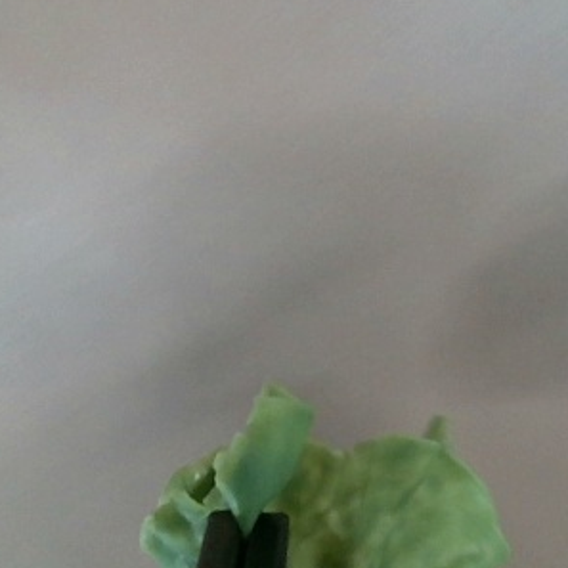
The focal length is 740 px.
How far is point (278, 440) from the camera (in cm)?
16.0
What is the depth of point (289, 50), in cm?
29.6
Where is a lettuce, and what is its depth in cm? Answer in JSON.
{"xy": [393, 523], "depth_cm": 16.3}
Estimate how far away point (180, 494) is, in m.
0.17
